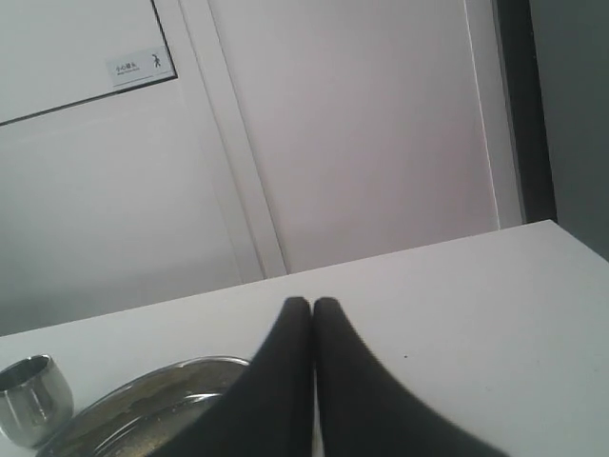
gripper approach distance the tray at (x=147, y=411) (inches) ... 11
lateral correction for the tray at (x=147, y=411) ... left
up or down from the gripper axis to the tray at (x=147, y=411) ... down
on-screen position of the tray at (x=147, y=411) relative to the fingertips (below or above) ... below
